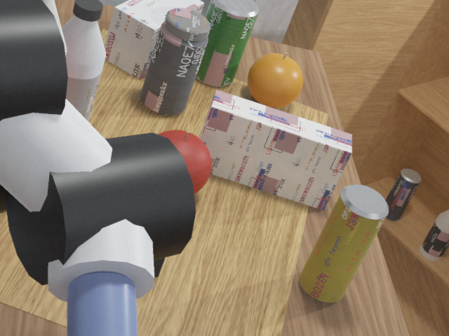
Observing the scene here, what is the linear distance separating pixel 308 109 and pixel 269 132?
0.247 m

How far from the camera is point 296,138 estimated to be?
3.583 feet

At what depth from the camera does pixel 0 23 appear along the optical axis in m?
0.650

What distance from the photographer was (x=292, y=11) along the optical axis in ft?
8.390

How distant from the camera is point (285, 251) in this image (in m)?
1.066

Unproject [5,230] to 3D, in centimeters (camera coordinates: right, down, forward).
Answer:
(-22.6, 6.5, 95.7)

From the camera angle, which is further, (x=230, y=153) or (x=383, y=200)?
(x=230, y=153)

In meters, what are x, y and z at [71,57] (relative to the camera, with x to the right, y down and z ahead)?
(-0.163, -0.119, 0.992)

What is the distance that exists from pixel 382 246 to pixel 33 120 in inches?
64.95

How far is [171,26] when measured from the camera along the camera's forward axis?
3.713 feet

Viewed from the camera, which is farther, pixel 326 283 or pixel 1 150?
pixel 326 283

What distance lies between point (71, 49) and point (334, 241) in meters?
0.345

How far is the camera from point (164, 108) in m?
1.192

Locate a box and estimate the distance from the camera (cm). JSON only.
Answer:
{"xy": [274, 150], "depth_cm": 110.5}

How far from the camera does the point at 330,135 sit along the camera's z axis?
1111mm

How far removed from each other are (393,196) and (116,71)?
1.172m

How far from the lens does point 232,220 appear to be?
3.548 feet
